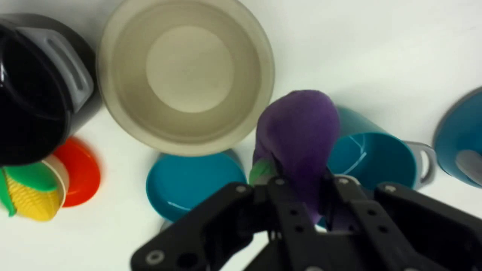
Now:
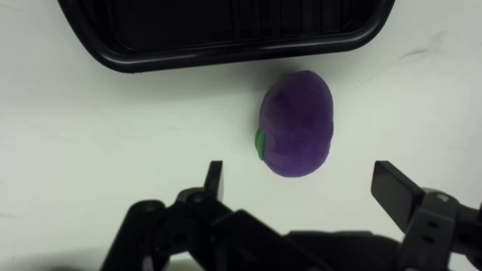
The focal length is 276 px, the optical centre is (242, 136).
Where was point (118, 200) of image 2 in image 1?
out of view
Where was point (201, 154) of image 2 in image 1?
out of view
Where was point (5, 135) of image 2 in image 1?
out of view
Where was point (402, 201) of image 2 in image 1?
on the gripper
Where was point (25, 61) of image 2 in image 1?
out of view
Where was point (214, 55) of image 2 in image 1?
out of view
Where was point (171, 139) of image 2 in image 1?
out of view
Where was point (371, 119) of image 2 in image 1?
out of view
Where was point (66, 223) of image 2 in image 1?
out of view
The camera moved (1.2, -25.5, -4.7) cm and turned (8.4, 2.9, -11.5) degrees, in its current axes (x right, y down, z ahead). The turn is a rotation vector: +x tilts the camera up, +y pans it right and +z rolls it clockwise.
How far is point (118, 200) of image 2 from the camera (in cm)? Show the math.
In image 1: out of view, so can't triangulate
Depth by eye ≈ 28.3 cm
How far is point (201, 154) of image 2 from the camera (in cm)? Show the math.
In image 1: out of view, so can't triangulate
Depth by eye ≈ 27.3 cm
